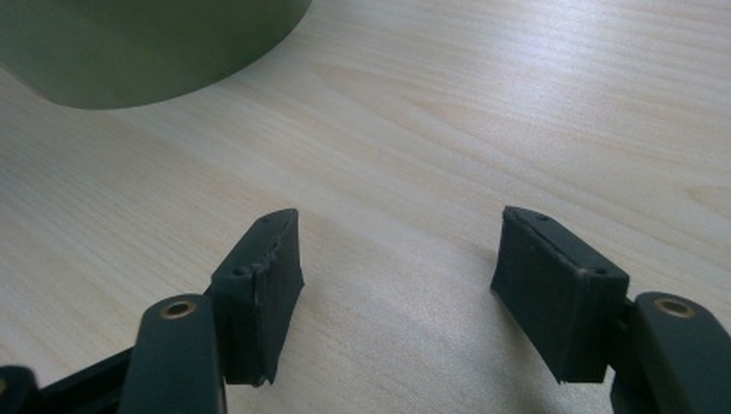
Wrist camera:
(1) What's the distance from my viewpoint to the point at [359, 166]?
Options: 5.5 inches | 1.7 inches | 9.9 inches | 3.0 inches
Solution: 5.5 inches
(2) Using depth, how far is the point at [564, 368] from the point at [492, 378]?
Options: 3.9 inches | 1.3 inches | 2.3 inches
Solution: 1.3 inches
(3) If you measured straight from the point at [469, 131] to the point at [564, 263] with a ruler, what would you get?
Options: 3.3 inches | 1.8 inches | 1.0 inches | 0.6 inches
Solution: 3.3 inches
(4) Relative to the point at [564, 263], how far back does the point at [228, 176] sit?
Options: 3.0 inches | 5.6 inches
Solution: 3.0 inches
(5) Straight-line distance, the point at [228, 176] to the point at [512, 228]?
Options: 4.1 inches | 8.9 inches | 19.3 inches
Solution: 4.1 inches
